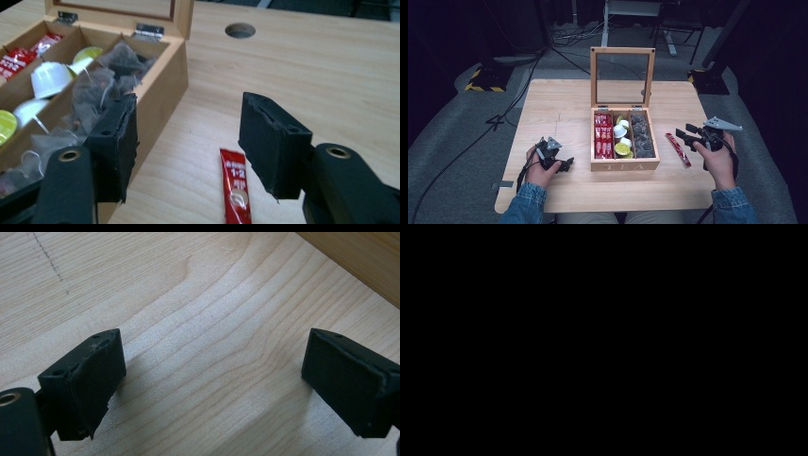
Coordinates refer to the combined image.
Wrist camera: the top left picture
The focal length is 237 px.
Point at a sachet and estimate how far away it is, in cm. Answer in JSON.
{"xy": [234, 189], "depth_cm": 20.6}
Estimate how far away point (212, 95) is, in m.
0.300
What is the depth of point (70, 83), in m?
0.230
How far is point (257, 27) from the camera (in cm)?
39.5
